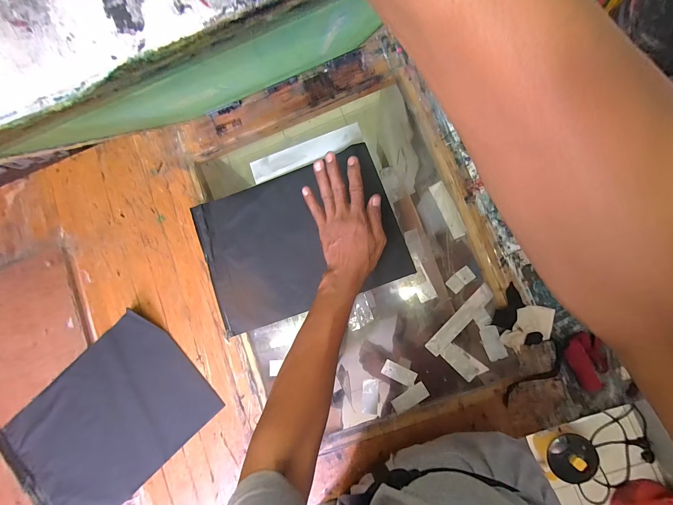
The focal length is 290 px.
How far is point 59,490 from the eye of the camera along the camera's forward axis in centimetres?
49.4

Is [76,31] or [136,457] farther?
[136,457]

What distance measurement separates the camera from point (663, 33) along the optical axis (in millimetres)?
331

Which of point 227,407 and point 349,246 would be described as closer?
point 349,246

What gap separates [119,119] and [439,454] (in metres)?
0.53

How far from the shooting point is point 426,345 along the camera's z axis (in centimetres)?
47.8

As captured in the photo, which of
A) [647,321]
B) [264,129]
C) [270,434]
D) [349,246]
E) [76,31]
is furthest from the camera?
[264,129]

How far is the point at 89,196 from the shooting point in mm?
559

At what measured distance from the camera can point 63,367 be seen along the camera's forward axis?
1.713 feet

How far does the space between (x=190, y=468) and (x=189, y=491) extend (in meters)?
0.04

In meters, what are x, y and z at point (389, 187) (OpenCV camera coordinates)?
(0.093, -0.115, 0.502)

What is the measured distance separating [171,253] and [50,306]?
9.82 inches

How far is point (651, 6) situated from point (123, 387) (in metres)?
0.93

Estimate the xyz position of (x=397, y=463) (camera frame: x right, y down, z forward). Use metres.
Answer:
(0.086, 0.297, 0.402)

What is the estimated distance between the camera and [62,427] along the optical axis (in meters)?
0.50

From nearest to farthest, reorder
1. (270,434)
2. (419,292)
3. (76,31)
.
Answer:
(76,31) → (270,434) → (419,292)

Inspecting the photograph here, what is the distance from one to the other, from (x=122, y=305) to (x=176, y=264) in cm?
12.4

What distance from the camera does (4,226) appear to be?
0.58m

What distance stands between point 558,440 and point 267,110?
4.825 feet

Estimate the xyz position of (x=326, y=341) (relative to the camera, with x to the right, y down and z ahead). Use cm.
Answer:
(-1.3, 11.3, 36.3)

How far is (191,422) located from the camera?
50.1 cm

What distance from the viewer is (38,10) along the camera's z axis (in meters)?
0.11
